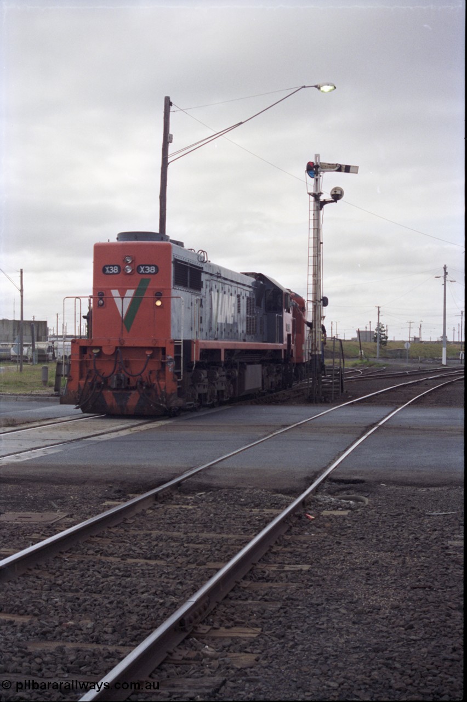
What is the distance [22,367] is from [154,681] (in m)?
34.5

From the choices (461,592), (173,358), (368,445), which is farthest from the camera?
(173,358)

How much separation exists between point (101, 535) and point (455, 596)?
9.90 feet

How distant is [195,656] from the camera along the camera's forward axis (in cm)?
385

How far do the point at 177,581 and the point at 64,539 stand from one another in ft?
4.27

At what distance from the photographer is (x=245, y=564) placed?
5410 mm

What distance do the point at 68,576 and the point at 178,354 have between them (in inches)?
426

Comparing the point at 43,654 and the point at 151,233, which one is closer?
the point at 43,654

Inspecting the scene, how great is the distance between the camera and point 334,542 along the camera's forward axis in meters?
6.22

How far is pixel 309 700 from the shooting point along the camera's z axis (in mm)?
3371

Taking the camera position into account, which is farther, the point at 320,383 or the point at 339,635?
the point at 320,383

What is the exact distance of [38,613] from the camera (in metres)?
4.46

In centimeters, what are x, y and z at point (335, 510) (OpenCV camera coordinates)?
(103, 162, 748)

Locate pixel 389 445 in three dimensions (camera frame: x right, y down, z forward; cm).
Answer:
(259, 156, 1220)

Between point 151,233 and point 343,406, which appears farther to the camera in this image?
point 343,406

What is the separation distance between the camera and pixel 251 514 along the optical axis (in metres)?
7.23

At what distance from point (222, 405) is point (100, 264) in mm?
6135

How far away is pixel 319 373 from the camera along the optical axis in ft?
72.9

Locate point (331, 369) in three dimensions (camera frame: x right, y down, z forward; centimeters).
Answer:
(333, 63, 2508)

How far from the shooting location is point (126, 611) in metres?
4.50

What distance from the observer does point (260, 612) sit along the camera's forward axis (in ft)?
14.8

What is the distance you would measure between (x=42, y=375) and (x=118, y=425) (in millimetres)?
13950

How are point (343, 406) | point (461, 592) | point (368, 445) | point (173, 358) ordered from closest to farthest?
point (461, 592), point (368, 445), point (173, 358), point (343, 406)
